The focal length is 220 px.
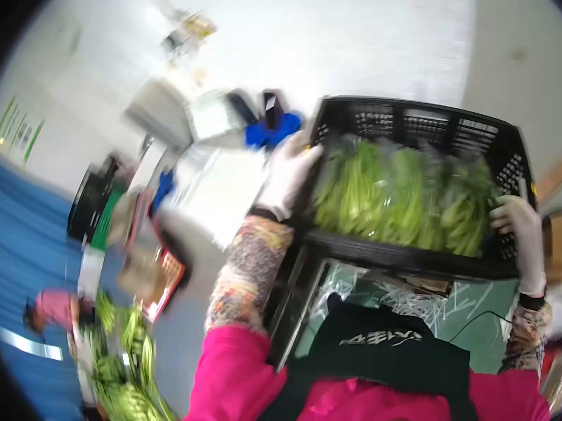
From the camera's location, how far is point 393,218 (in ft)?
1.656

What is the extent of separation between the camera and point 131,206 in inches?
35.41

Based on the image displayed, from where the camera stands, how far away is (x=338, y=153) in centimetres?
58.7

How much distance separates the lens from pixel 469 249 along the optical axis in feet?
1.206

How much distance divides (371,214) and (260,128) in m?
0.518

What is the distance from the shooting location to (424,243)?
0.441 m

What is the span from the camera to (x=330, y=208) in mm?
571

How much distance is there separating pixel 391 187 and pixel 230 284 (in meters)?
0.474

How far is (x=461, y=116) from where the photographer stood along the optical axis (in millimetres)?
372

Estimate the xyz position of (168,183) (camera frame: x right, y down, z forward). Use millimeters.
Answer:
(-550, -131, 941)

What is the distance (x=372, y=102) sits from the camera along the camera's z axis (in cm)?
49.1

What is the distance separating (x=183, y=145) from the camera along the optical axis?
100.5 cm

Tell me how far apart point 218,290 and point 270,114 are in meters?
0.629

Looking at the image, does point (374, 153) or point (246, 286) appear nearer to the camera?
point (246, 286)

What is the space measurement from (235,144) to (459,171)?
800mm

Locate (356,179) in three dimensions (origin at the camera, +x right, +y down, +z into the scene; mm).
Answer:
(205, -85, 561)

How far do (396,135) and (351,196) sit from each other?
243mm

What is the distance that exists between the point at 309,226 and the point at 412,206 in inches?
11.14

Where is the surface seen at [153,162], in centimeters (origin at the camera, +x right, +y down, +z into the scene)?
(-76.0, -28.4, 109.5)
